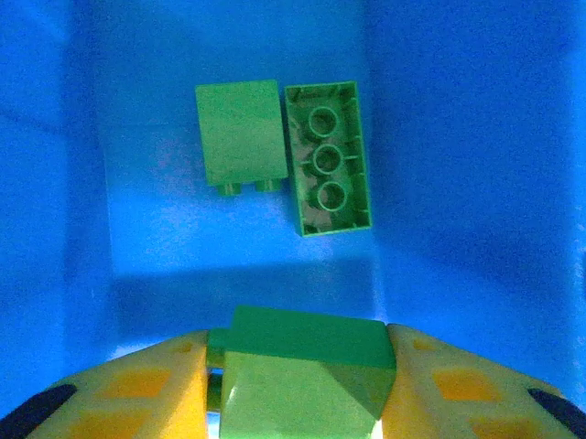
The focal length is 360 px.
Of the surface at column 69, row 255 and the surface at column 438, row 354, which sits deeper in the scene?
surface at column 69, row 255
closer to camera: the surface at column 371, row 236 or the green lego seen at column 307, row 366?
green lego seen at column 307, row 366
Does the surface at column 431, row 197 sit beyond the 30 centimeters mark from the camera?
no
Would the surface at column 217, row 19 be more than 26 centimeters from the camera in this shot?
no
Tell me the distance between the camera and the surface at column 490, row 112. [centimetres] Number only.
9.4
Report the depth value at the surface at column 235, row 330. [centimetres] Number only.
7.8
Using depth, how far is the green lego seen at column 307, row 366 from the surface at column 217, row 19 in centimetres? Number only.
15.5
How far do you reckon the surface at column 371, row 236 is from the surface at column 490, row 112 in centimetres? Number only.
9.1
